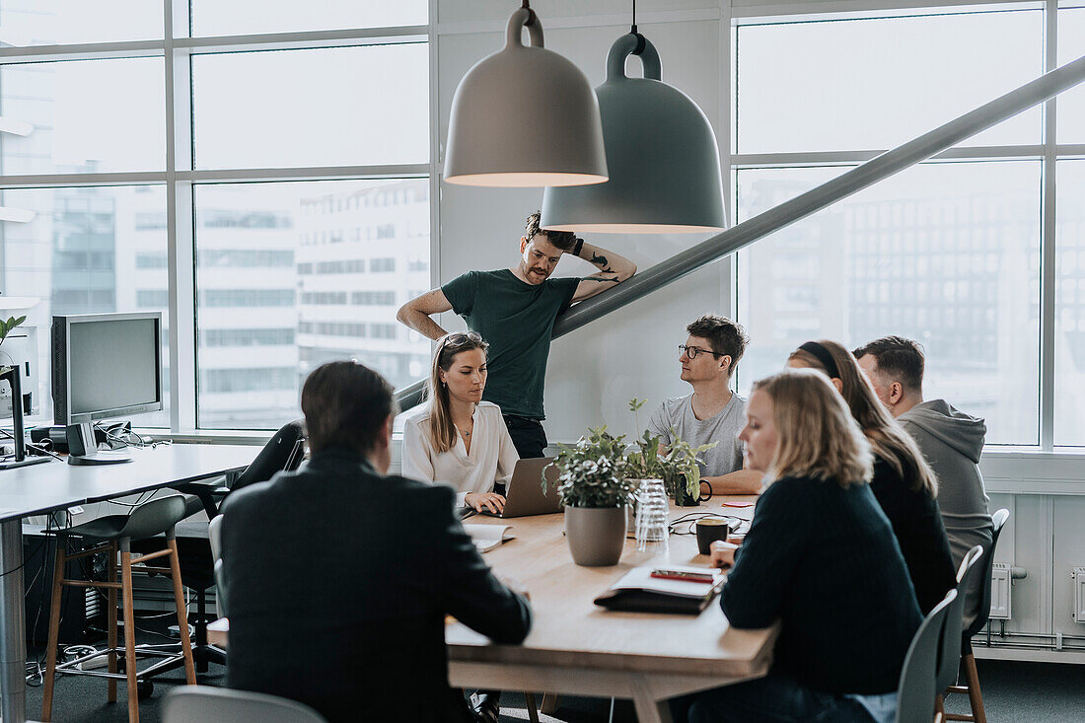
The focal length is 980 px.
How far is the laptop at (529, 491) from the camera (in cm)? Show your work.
Edge pixels: (502, 509), (563, 509)
Actual size parallel to the image plane ≈ 18.8 cm
Apparent size = 563 − 502 = 61 px
Distance from the camera = focal length × actual size ÷ apparent size = 980 × 18.8 ÷ 61 = 302.0 cm
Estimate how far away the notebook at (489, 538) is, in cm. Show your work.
Edge pixels: (468, 534), (515, 535)
Actual size parallel to the image plane ≈ 12.7 cm
Apparent size = √((515 − 468)² + (535 − 534)²) = 47 px
Distance from the camera = focal length × actual size ÷ apparent size = 980 × 12.7 ÷ 47 = 264.8 cm
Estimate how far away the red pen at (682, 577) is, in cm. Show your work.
Edge pixels: (650, 573), (714, 579)
Actual size parallel to the image plane ≈ 14.1 cm
Apparent size = √((714 − 650)² + (579 − 573)²) = 64 px
Distance from the camera = focal length × actual size ÷ apparent size = 980 × 14.1 ÷ 64 = 215.9 cm
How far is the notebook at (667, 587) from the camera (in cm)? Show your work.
Edge pixels: (594, 603), (724, 577)
Actual size parallel to the image plane ≈ 27.2 cm
Apparent size = √((724 − 594)² + (603 − 577)²) = 133 px
Distance from the camera = focal length × actual size ÷ apparent size = 980 × 27.2 ÷ 133 = 200.4 cm
